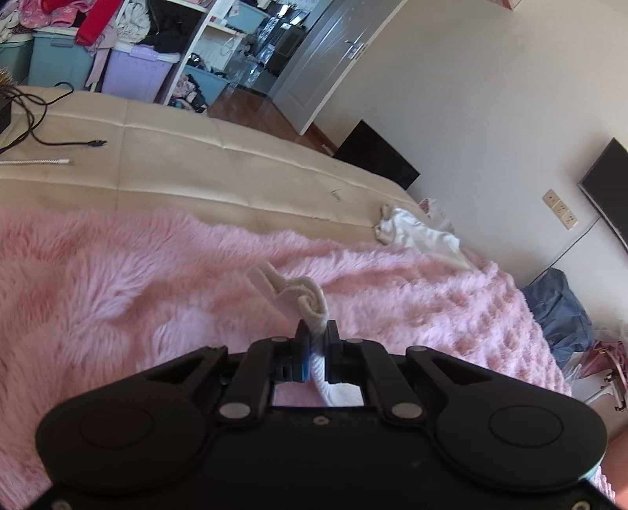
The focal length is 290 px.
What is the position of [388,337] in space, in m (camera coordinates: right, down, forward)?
(0.071, 0.089, 0.302)

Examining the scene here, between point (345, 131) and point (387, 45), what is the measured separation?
0.925 m

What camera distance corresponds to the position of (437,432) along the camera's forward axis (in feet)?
0.164

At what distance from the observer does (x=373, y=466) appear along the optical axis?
4.4 centimetres

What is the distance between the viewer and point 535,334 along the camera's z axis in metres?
0.683

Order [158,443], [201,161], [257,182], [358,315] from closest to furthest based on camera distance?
1. [158,443]
2. [358,315]
3. [201,161]
4. [257,182]

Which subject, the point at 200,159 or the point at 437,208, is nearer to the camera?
the point at 200,159

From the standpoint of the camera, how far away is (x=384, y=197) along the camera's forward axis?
86.5 centimetres

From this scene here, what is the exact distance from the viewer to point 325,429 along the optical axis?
2.17 inches

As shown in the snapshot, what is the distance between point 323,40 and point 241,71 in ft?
4.926

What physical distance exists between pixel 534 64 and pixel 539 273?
146.8 centimetres

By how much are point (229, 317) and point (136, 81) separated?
1.350 meters

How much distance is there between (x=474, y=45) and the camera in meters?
1.582

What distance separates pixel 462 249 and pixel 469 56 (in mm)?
1806

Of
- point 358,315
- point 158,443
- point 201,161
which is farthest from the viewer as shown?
point 201,161

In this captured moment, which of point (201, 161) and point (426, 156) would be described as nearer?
point (201, 161)

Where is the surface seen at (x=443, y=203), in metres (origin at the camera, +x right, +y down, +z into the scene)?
(0.814, -0.347, 1.836)

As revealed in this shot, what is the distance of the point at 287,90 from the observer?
2704mm

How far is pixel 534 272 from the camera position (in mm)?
1431

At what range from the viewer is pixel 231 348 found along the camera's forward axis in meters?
0.200

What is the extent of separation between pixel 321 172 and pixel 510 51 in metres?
2.010

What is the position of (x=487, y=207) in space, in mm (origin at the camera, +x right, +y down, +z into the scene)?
(1050, -302, 1645)

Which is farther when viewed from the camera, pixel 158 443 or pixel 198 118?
pixel 198 118
